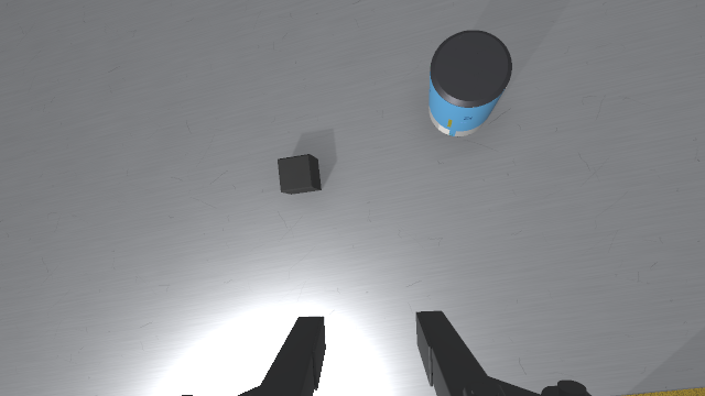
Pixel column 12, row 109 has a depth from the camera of 0.557 m.
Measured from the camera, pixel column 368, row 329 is 0.449 m away.
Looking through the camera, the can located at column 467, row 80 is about 0.326 m away.
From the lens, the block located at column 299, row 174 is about 0.435 m away.
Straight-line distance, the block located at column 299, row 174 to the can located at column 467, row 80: 0.201 m.
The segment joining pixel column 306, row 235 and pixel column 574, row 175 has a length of 0.301 m.
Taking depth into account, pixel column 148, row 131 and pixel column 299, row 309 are 0.302 m apart.
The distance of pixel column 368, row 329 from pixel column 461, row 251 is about 0.136 m.
